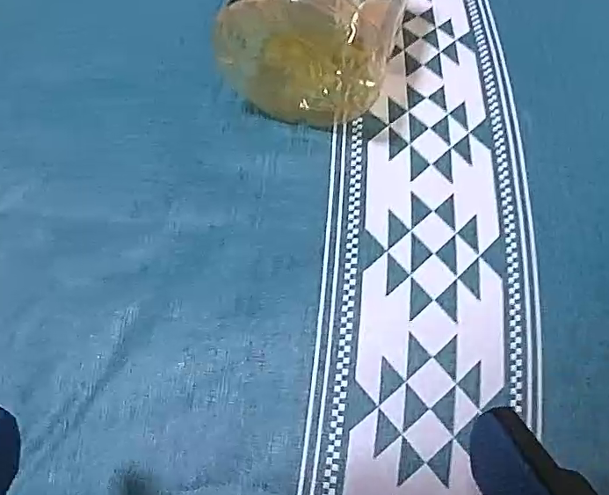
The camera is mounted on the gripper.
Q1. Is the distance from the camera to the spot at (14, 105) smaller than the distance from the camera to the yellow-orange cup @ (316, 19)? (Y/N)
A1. N

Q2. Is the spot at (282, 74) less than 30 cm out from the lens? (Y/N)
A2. Y

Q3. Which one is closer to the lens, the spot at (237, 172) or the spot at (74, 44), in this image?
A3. The spot at (237, 172)

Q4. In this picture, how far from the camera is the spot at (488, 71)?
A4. About 20.3 cm

